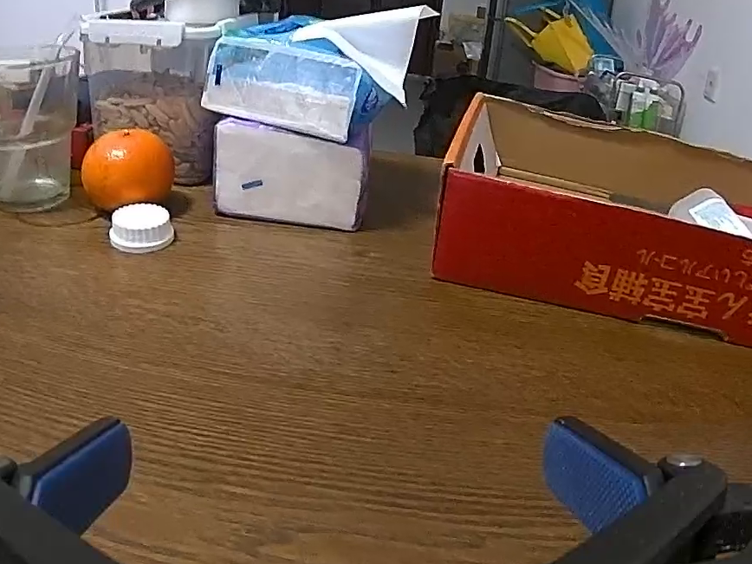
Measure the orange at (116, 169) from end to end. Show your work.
Physical span ≈ 6.4 cm
Endpoints: (81, 176), (174, 160)
Apparent span = sqrt((174 - 81)^2 + (176 - 160)^2) = 94 px
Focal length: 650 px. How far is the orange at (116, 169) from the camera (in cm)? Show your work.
Distance from the camera = focal length * physical span / apparent span = 650 * 6.4 / 94 = 44.3 cm
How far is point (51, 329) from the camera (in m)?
0.308
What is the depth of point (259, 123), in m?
0.414
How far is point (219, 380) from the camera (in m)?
0.288
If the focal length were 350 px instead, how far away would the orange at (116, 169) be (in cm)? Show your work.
Distance from the camera = focal length * physical span / apparent span = 350 * 6.4 / 94 = 23.8 cm
